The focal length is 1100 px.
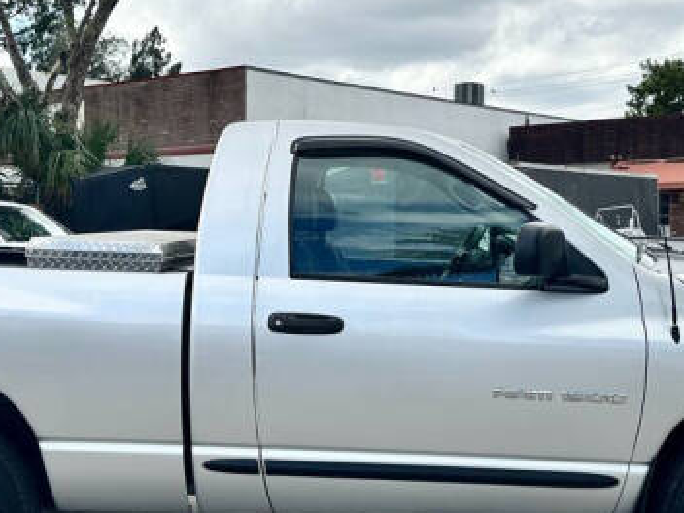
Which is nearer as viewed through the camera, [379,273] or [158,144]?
[379,273]

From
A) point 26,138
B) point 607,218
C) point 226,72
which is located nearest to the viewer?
point 607,218

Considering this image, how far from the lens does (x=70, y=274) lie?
4.00m

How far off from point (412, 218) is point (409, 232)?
0.06 metres

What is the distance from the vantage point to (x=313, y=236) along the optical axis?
13.1 feet

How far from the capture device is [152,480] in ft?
13.1

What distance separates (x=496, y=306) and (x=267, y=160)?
1.01 meters

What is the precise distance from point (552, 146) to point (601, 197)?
1090cm

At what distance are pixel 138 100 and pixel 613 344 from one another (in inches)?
1065

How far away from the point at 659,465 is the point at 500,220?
1062mm

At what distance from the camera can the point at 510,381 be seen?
3.79 metres

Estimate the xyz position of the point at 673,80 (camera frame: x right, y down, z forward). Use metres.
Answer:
(15.11, -8.01, 49.79)

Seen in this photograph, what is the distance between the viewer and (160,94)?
2898 cm

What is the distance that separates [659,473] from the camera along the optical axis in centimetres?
396

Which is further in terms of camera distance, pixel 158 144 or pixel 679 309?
pixel 158 144

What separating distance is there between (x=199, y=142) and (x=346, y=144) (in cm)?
2424

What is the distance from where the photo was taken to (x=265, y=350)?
151 inches

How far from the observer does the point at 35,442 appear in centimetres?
411

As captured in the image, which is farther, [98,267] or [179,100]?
[179,100]

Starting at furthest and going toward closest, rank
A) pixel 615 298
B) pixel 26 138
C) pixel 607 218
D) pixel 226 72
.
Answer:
pixel 226 72 → pixel 26 138 → pixel 607 218 → pixel 615 298

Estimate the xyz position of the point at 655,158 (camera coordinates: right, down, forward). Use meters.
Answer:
(8.29, -2.59, 28.82)

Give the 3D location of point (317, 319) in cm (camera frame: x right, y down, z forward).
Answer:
(-8, 22, 382)

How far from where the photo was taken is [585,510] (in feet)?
12.8
